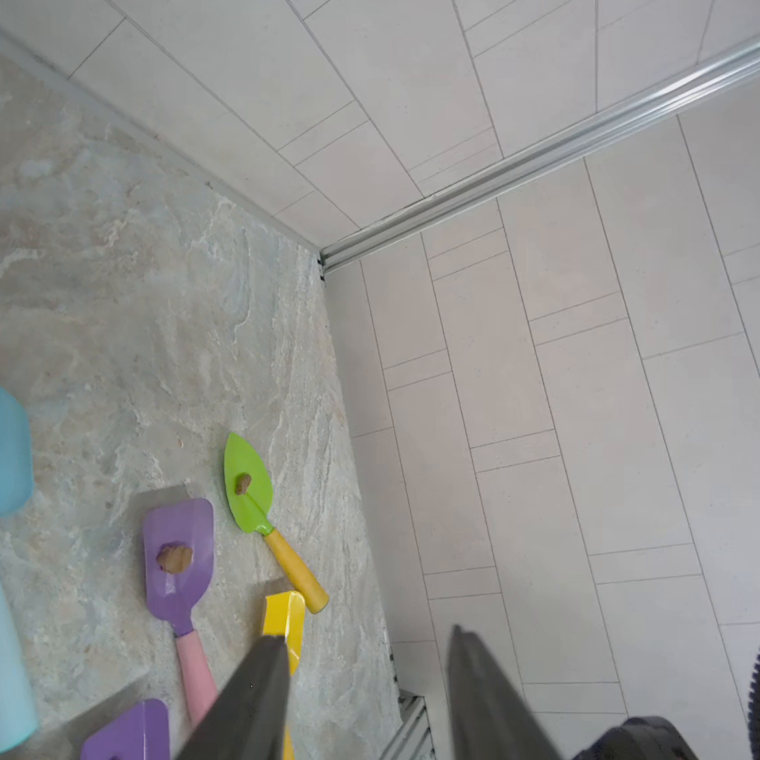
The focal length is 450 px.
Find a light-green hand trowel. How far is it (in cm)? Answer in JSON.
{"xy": [248, 482], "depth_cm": 46.3}
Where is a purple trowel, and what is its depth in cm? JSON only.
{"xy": [176, 527], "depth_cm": 37.6}
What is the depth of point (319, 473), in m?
0.599
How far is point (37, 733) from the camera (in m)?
0.272
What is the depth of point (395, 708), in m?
0.629
